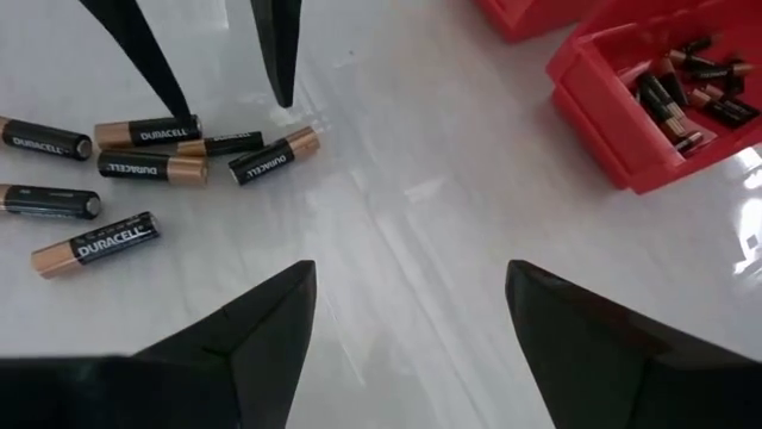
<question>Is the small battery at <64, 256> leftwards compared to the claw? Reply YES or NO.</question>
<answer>YES</answer>
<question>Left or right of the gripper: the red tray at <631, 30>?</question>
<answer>right</answer>
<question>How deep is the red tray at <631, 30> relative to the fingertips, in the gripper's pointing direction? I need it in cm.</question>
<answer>16</answer>
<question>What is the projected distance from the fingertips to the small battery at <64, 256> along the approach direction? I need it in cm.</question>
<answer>6</answer>
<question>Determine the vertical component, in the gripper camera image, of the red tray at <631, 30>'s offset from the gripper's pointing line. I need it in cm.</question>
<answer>up: 8</answer>
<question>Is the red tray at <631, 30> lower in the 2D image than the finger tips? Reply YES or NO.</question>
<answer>NO</answer>
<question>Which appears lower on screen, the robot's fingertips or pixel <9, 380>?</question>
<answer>pixel <9, 380></answer>
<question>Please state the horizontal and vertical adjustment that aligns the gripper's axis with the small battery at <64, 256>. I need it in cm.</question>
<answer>left: 15 / down: 2</answer>
